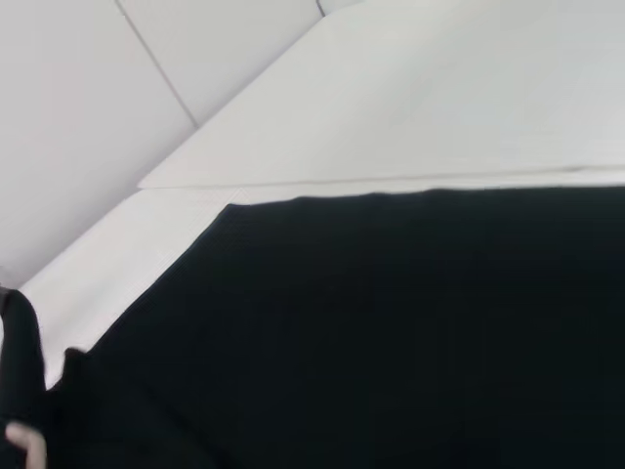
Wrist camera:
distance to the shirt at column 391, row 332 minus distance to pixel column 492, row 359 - 5.7 cm
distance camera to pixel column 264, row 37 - 115.8 cm
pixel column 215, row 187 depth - 80.0 cm
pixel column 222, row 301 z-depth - 54.9 cm
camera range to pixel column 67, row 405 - 53.2 cm
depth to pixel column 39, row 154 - 90.8 cm
